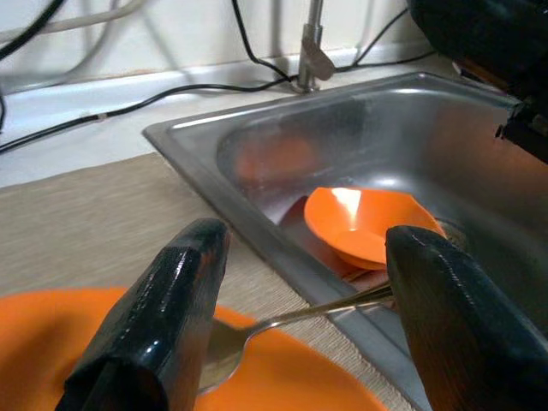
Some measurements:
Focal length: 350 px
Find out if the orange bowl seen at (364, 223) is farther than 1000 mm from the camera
no

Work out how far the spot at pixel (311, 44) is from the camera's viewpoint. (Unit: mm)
452 mm

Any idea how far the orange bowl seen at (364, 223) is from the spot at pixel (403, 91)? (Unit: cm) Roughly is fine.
24 cm

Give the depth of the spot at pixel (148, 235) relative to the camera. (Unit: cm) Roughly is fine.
25 cm

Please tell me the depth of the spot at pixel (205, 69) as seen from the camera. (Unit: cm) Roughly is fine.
47 cm

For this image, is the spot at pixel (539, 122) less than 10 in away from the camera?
yes

